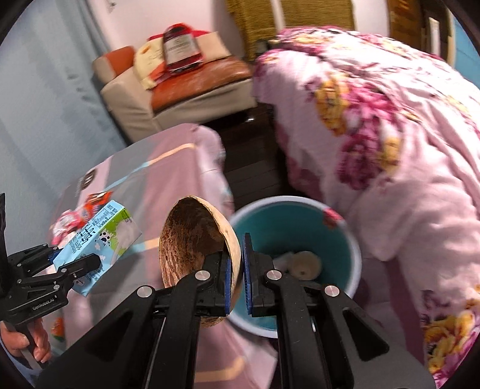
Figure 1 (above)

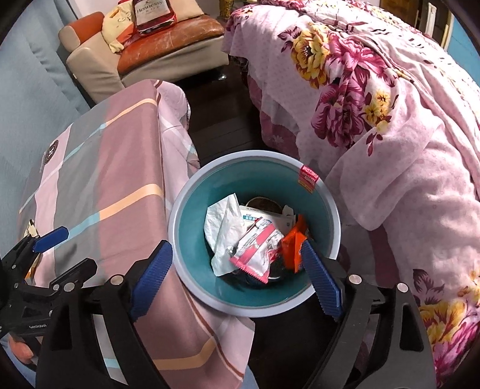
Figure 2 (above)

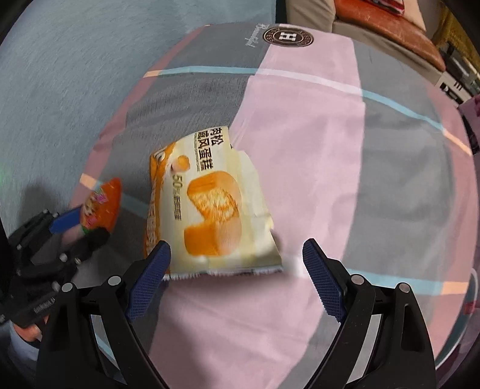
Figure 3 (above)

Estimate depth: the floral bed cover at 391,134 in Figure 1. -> 19.4 cm
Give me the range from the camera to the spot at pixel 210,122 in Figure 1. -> 124.1 cm
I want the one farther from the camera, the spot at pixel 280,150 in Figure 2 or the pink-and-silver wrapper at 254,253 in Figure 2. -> The spot at pixel 280,150 in Figure 2
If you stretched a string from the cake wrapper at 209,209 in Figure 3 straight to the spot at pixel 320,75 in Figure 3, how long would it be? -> 20.3 cm
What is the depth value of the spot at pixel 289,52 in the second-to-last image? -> 26.8 cm
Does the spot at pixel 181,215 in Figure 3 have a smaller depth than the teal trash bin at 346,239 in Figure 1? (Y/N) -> Y
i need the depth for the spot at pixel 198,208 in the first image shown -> 14.2 cm
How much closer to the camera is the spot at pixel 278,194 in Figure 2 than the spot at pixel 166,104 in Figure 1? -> 60.9 cm
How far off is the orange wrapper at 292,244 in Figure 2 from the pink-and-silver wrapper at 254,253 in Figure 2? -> 6.0 cm
